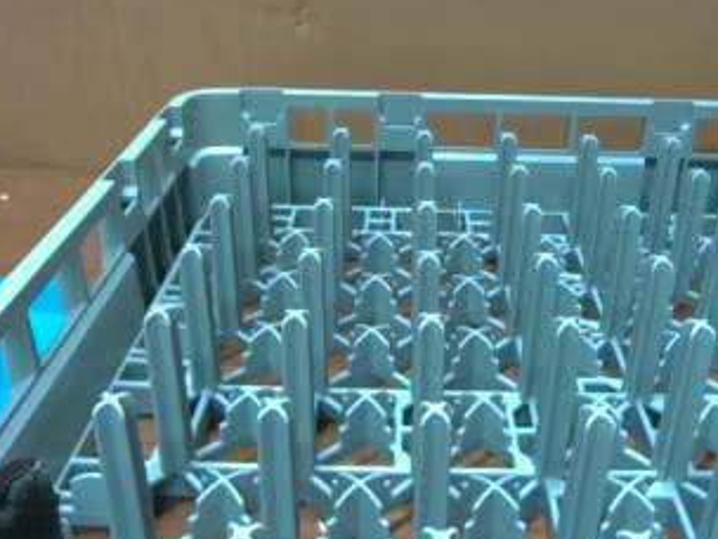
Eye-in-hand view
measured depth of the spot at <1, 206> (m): 0.62
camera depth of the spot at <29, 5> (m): 0.61
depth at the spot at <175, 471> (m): 0.33
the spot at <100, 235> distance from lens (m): 0.39
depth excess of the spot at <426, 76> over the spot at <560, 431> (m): 0.26
